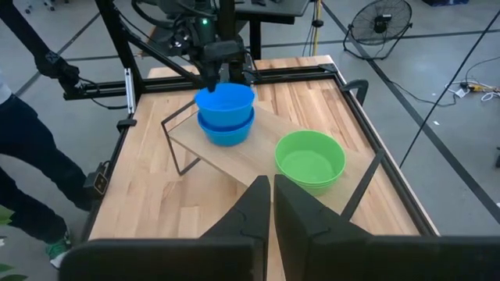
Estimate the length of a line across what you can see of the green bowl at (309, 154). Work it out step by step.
True size ~ 11.9 cm
Opposite edges: (281, 138), (338, 177)
Size in pixels = sqrt((338 - 281)**2 + (177 - 138)**2) = 69 px
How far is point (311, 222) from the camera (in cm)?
6.6
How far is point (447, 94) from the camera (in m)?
2.232
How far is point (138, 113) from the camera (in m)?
0.860
